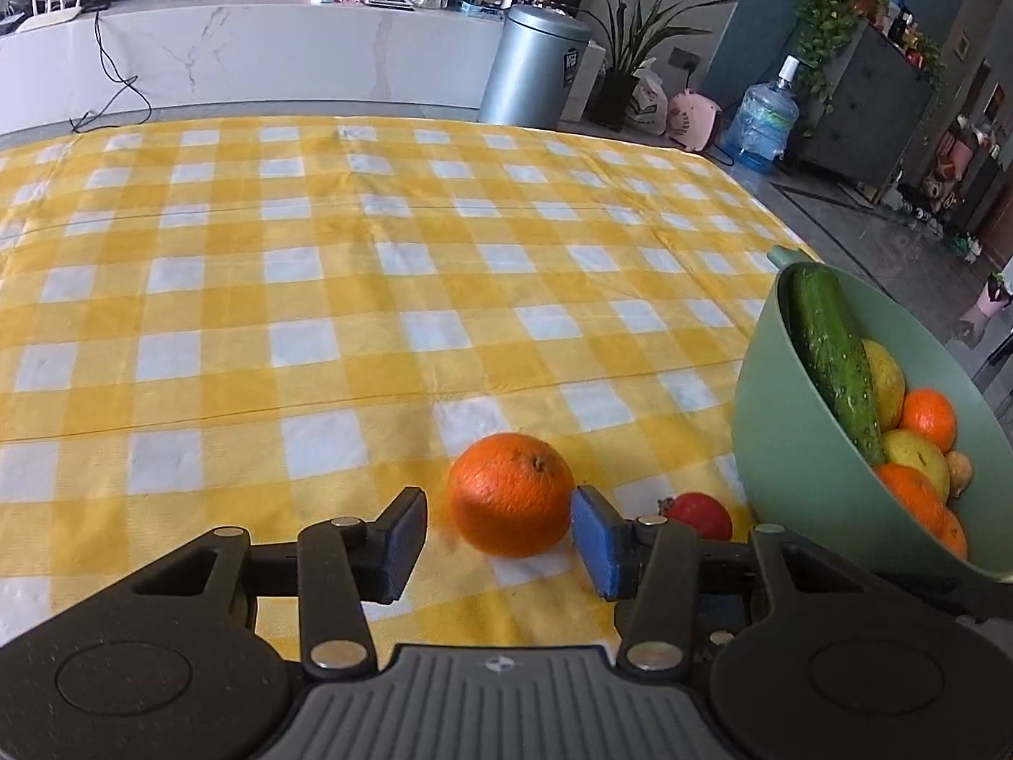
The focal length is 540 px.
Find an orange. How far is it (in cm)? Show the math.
Position in the image: (510, 486)
Edges: (511, 432), (511, 557)
Apparent size = 557 - 432 = 125 px
Physical size: about 4.3 cm
Depth = focal length * physical size / apparent size = 540 * 4.3 / 125 = 18.6 cm
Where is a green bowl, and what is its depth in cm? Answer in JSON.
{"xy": [806, 479], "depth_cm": 17.8}
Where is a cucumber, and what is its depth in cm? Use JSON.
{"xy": [830, 349], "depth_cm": 21.9}
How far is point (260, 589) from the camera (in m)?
0.090
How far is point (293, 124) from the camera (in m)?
0.376
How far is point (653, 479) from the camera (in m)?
0.230
